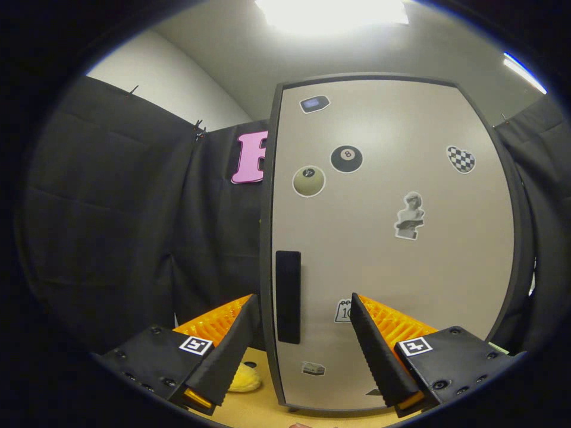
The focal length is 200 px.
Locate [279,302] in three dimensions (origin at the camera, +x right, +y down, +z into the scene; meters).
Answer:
(-0.010, 0.126, 0.216)

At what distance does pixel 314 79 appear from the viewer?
288mm

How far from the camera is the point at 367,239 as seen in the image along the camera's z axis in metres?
0.21

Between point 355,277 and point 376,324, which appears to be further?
point 355,277

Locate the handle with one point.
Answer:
(288, 295)

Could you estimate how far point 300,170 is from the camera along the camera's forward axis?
10.31 inches

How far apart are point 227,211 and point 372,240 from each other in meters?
0.73

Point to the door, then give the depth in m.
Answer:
(394, 238), 0.196 m

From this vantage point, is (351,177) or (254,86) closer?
(351,177)

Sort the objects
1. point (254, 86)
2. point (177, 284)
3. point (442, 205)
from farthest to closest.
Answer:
point (254, 86), point (177, 284), point (442, 205)

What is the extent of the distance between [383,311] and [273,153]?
0.902 ft

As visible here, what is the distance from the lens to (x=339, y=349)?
0.635 feet

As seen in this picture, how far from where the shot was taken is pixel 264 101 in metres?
2.12

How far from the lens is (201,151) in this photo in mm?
1020

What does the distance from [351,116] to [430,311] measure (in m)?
0.33

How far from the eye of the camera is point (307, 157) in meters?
0.26

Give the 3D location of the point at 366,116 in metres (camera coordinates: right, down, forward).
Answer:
(0.118, -0.169, 0.233)

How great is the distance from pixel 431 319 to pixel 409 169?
228mm

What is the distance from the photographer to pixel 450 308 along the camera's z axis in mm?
142
